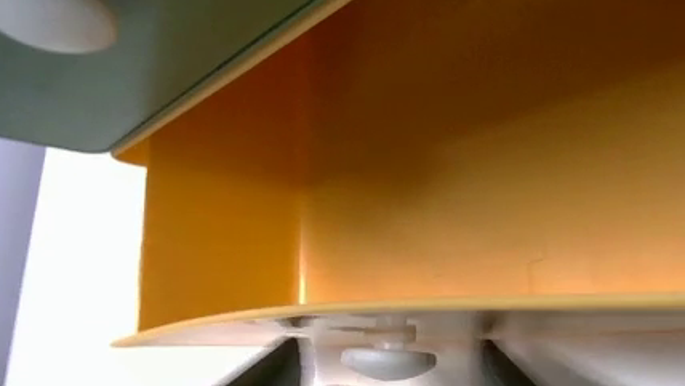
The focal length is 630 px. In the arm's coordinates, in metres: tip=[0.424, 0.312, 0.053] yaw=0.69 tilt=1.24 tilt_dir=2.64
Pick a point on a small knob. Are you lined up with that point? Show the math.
Small knob: at (389, 359)
Where the gripper would land if lowered straight down: (390, 354)
Gap right in the picture ≈ 0.009 m
Gap up in the picture ≈ -0.001 m
Picture right, in the arm's axes = (cos(yaw), sin(yaw)) = (cos(0.69), sin(0.69)) = (0.771, 0.637)
Picture up, in the arm's axes = (-sin(yaw), cos(yaw)) = (-0.637, 0.771)
Move = gap right · picture right + gap up · picture up = 0.009 · (0.771, 0.637) + (-0.001) · (-0.637, 0.771) = (0.008, 0.005) m
Goal = tip + move = (0.424, 0.312) + (0.008, 0.005) = (0.432, 0.317) m
Distance to move = √(0.008² + 0.005²) = 0.009 m
Lined up (within 0.02 m)? 0.009 < 0.02, so yes
